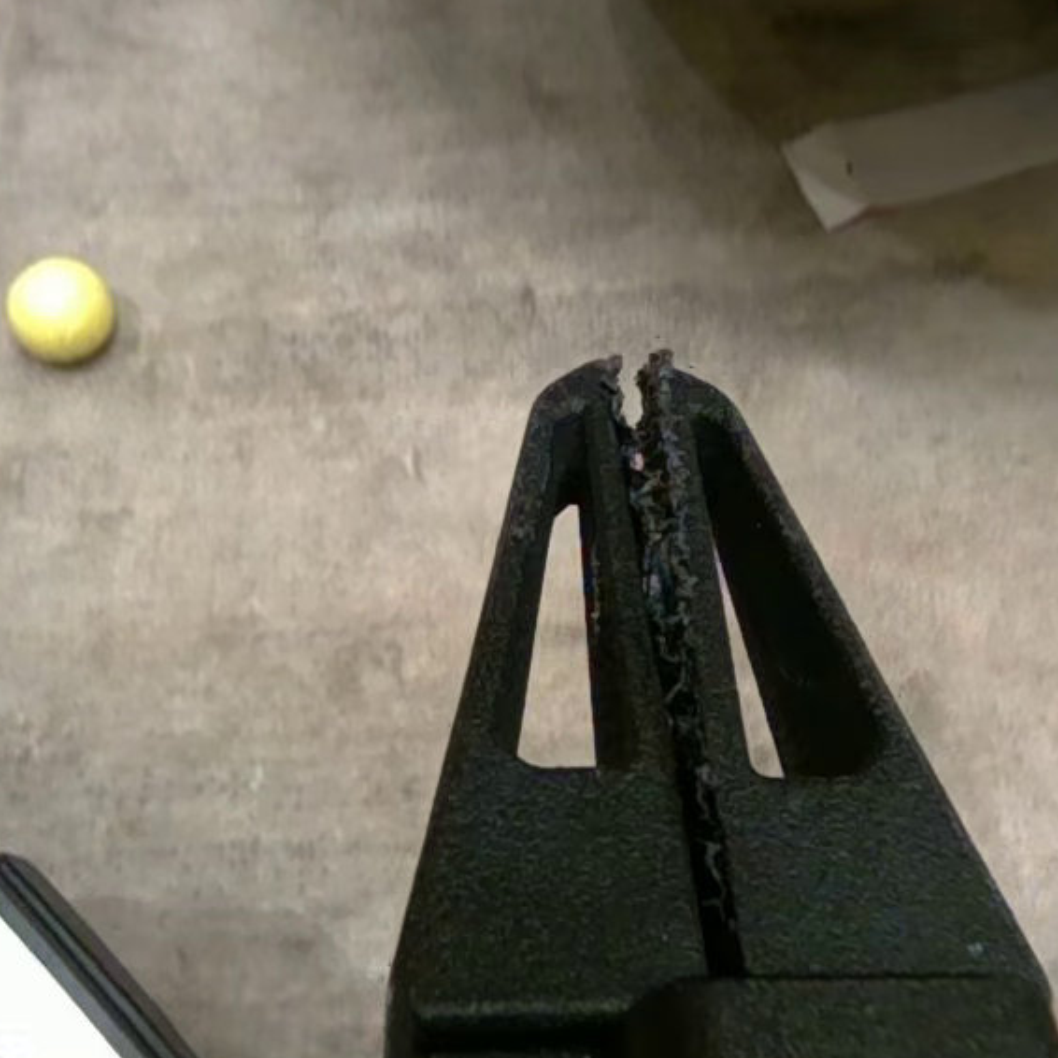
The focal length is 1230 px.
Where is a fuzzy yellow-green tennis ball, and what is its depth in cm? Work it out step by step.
Pixel: (57, 305)
Edge pixels: (36, 262), (84, 359)
Apparent size = sqrt((84 - 36)^2 + (359 - 262)^2) = 108 px
Physical size ≈ 6.7 cm
Distance from the camera = focal length * physical size / apparent size = 1230 * 6.7 / 108 = 76.3 cm
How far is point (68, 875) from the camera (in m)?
0.647
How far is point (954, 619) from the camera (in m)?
0.716
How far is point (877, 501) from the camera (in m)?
0.753
